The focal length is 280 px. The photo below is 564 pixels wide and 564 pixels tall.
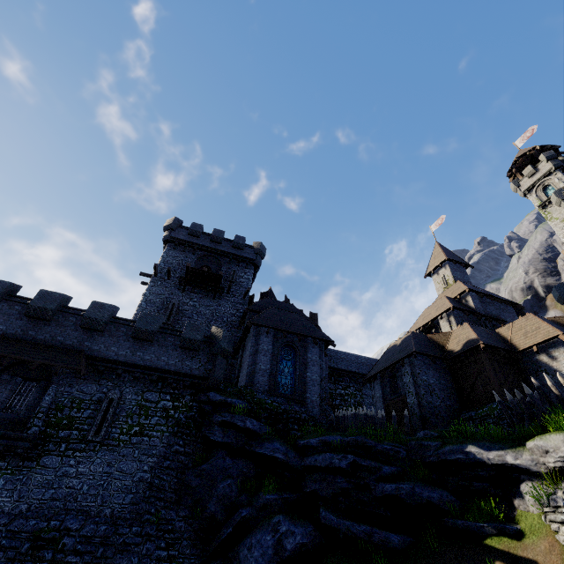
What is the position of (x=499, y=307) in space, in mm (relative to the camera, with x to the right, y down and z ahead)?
(22580, 2702, 29312)

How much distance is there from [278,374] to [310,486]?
7452 millimetres

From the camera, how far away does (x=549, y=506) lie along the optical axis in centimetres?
966

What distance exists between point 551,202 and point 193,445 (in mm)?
56752

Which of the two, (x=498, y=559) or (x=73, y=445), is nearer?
(x=498, y=559)

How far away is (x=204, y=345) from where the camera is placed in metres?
19.3

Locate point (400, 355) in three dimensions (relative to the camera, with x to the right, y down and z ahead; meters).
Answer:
(9.50, 5.90, 22.59)

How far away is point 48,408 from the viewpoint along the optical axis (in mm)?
15031

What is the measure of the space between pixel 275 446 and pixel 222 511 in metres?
3.78

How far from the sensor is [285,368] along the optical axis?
20969mm

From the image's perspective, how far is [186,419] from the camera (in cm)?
1680

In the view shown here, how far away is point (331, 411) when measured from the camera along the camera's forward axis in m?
25.7

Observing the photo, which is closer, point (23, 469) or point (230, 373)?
point (23, 469)

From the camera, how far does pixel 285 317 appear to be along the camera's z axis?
24.1 meters

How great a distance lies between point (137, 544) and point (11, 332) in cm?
1313

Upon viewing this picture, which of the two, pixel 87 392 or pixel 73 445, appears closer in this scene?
pixel 73 445

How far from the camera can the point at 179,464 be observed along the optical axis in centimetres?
1538

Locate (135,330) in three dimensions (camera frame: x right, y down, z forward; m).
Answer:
(-9.39, 3.13, 18.05)

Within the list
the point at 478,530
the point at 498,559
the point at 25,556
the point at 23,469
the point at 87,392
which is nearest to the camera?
the point at 498,559

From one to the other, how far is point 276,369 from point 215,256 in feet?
53.8

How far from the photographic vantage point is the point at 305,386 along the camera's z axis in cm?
2028

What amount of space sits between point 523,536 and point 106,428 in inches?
738

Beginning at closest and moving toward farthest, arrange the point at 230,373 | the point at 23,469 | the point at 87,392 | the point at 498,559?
the point at 498,559 < the point at 23,469 < the point at 87,392 < the point at 230,373
